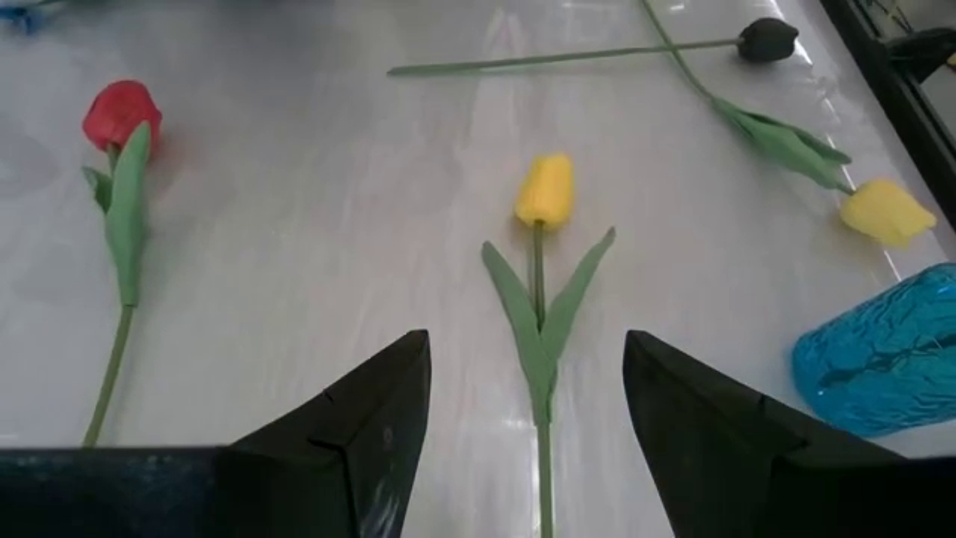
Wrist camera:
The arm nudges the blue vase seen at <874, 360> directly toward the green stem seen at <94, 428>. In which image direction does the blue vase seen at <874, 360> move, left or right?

left

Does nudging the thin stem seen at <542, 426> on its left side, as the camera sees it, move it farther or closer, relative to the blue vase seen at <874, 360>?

closer

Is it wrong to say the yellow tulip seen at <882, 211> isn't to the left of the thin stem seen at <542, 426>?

no

